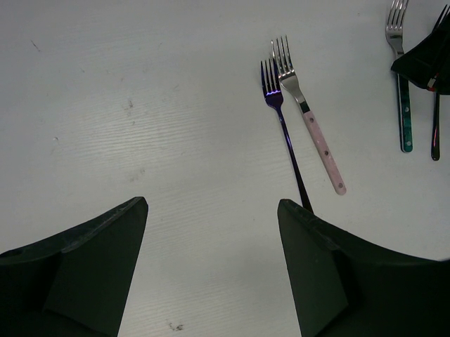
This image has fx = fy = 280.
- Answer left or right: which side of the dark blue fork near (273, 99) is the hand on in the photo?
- Left.
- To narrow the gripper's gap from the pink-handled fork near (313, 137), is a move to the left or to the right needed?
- Right.
